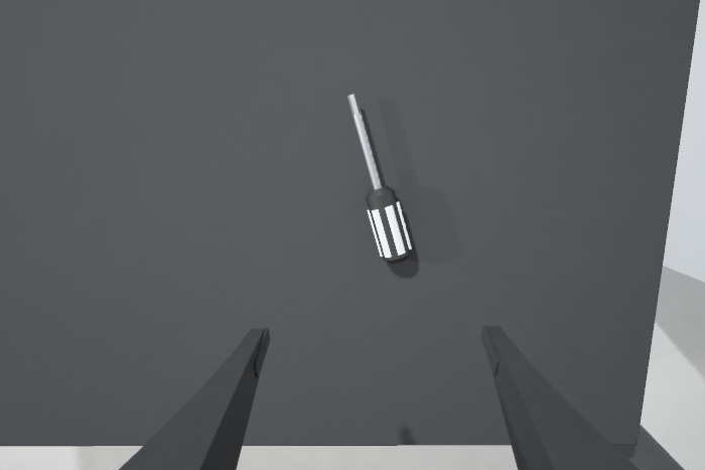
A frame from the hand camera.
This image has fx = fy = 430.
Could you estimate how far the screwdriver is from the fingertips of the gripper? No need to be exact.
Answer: 0.10 m
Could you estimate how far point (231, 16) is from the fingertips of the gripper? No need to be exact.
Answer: 0.18 m
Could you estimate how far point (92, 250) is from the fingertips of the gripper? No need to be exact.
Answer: 0.20 m
